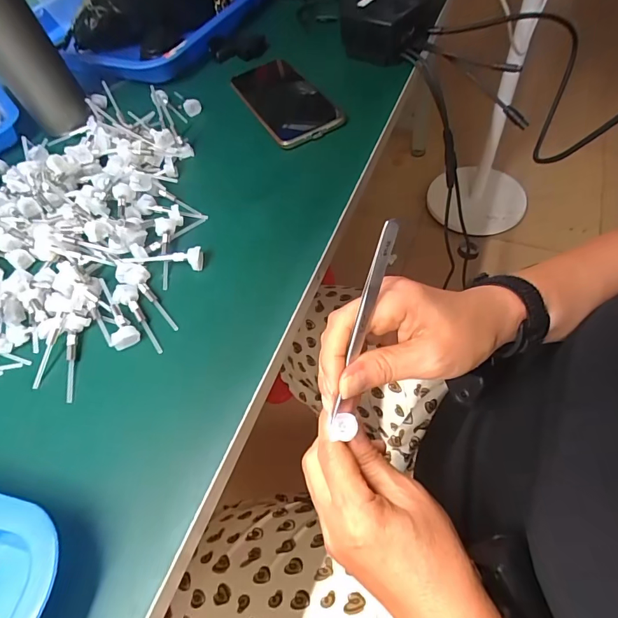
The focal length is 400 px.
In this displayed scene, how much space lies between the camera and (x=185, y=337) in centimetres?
30.5

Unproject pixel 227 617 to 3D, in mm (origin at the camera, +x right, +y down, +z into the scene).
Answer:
(-79, 299, 419)

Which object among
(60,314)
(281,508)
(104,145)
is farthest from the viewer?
(281,508)

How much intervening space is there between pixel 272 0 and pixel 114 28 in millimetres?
222

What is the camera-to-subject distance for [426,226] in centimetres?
130.1

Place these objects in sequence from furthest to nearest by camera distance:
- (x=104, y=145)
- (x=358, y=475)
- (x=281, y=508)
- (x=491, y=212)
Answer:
(x=491, y=212) → (x=281, y=508) → (x=104, y=145) → (x=358, y=475)

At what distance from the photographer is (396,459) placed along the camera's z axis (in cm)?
43.6

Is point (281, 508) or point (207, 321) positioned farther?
point (281, 508)

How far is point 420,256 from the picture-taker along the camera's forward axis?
4.407 ft

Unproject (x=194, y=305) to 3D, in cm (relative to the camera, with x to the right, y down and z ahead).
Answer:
(-9.0, -0.4, 32.1)

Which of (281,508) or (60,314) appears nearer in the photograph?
(60,314)

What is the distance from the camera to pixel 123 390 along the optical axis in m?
0.292

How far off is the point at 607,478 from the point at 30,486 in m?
0.335

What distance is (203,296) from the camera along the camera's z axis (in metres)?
0.326

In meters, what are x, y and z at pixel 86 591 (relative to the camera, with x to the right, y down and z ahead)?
(-0.119, 0.151, 0.230)

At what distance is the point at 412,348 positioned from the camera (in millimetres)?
242

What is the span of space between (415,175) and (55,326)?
130.0 cm

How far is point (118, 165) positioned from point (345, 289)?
347 millimetres

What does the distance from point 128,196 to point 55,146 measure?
0.615 ft

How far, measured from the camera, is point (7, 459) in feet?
0.889

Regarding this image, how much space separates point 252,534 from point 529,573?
0.301 meters

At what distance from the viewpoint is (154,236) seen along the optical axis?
0.361 m

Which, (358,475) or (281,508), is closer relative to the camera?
(358,475)
